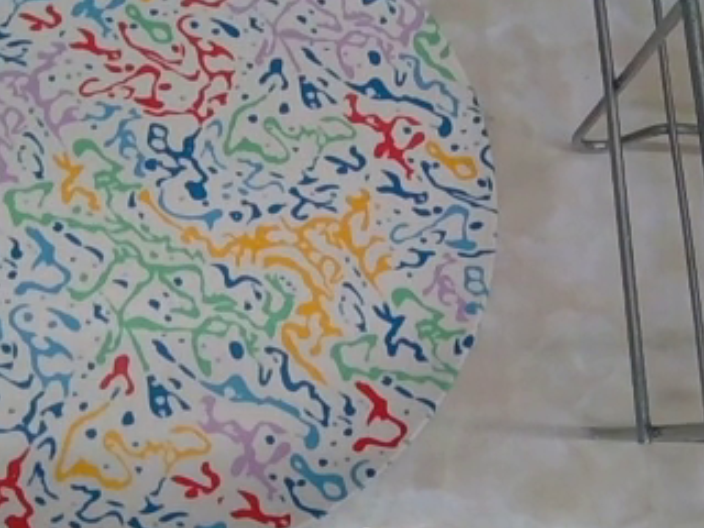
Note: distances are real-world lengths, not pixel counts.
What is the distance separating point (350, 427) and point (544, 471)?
7.0cm

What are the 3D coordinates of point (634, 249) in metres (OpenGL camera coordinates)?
(0.106, 0.006, -0.333)

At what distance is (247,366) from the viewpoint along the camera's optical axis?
28.9 cm

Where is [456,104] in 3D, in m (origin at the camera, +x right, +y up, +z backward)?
(0.038, 0.059, -0.321)

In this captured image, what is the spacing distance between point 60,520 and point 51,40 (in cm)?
16.5

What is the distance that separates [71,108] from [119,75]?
0.069ft

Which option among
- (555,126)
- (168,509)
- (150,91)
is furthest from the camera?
(555,126)

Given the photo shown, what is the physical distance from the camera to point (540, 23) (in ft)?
1.15

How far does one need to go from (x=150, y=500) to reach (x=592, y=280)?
0.575 feet

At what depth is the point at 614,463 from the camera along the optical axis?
0.31 m

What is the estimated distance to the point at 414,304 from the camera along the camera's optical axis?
11.97 inches

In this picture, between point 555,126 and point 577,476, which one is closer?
point 577,476

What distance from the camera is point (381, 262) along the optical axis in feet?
1.01

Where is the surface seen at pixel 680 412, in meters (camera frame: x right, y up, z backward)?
(0.118, -0.053, -0.320)

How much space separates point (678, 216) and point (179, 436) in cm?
20.5

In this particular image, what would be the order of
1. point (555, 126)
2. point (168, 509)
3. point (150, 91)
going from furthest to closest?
point (555, 126) > point (150, 91) > point (168, 509)

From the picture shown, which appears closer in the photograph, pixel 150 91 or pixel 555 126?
pixel 150 91

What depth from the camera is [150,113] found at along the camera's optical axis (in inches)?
11.95

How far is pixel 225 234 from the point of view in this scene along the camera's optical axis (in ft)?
0.98

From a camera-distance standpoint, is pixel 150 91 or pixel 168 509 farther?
pixel 150 91

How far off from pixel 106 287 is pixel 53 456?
0.06 m

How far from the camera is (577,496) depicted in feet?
1.00

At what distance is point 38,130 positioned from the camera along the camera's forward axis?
29.4cm
